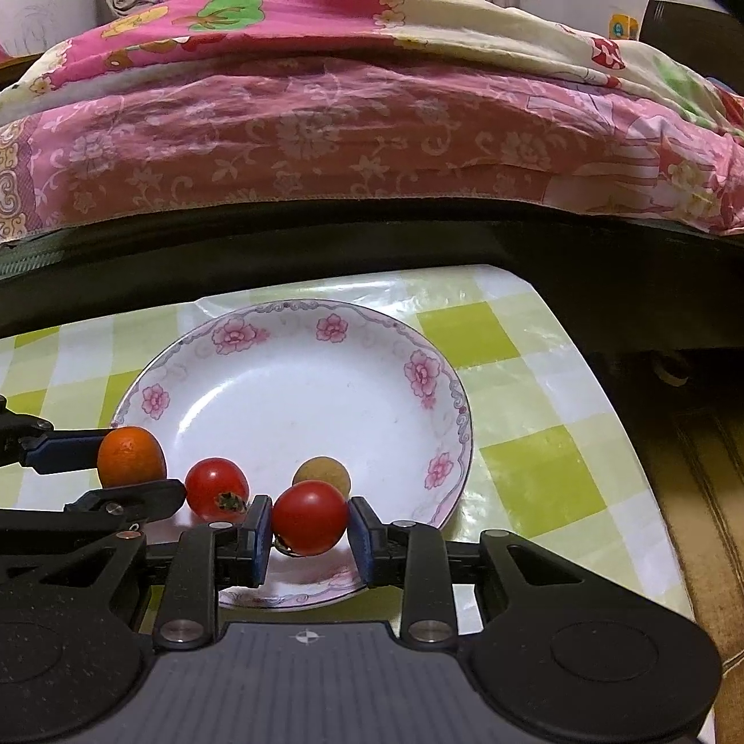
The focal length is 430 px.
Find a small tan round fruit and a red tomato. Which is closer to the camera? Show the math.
Small tan round fruit: pixel (314, 466), depth ≈ 18.7 cm
Red tomato: pixel (311, 513), depth ≈ 13.2 cm
Compare the depths: 13.2 < 18.7
Closer: red tomato
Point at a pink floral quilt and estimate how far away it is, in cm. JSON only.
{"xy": [295, 127], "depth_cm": 24.5}
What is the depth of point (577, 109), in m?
0.221
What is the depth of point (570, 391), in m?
0.223
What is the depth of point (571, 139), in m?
0.231
